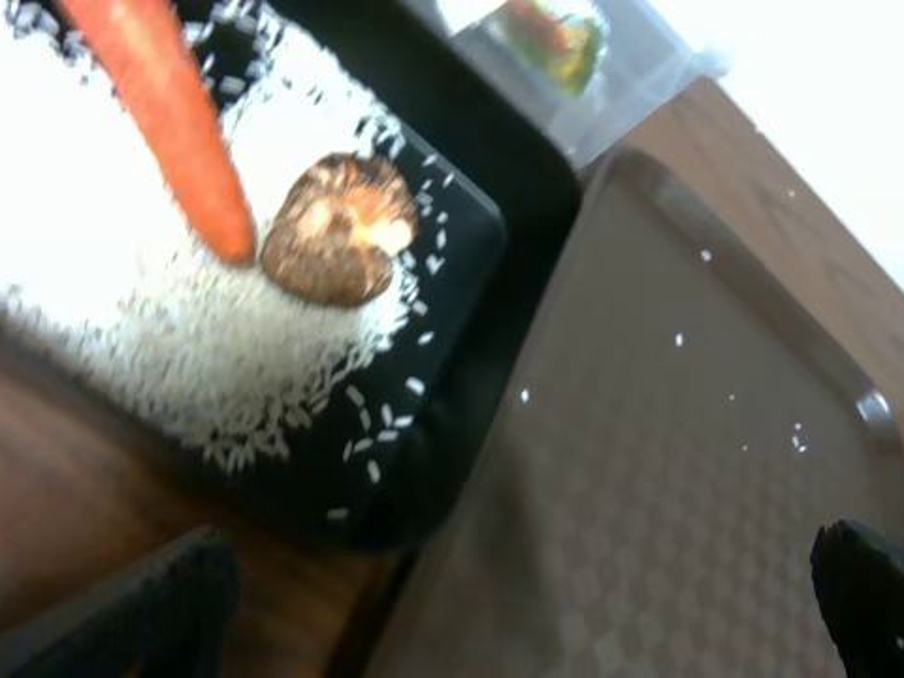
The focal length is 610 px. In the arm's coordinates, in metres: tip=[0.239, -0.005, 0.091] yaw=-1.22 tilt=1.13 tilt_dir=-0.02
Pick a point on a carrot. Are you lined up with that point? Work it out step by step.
Carrot: at (149, 91)
Going straight down, the gripper lands at: (291, 619)
Offset right in the image ≈ -0.079 m
Offset up in the image ≈ 0.132 m
Image right, in the arm's axes = (cos(yaw), sin(yaw)) = (cos(-1.22), sin(-1.22)) = (0.344, -0.939)
Image up, in the arm's axes = (-sin(yaw), cos(yaw)) = (0.939, 0.344)
Move = offset right × image right + offset up × image up = -0.079 × (0.344, -0.939) + 0.132 × (0.939, 0.344) = (0.097, 0.120) m
Target = tip + move = (0.239, -0.005) + (0.097, 0.120) = (0.336, 0.115) m
Distance to move = √(0.097² + 0.120²) = 0.154 m
Lined up (within 0.02 m)? 0.154 ≥ 0.02, so no
